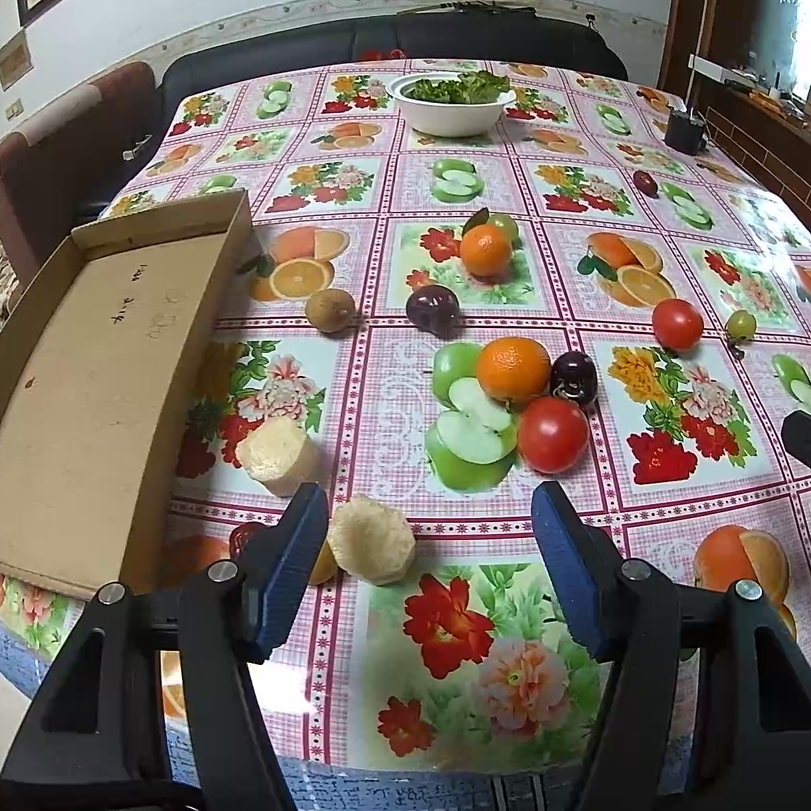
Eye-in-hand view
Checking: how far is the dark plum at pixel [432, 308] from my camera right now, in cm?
It's 21.9 centimeters away.
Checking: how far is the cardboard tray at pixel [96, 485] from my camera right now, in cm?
It's 16.1 centimeters away.
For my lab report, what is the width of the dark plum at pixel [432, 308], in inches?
Approximately 1.1 inches.
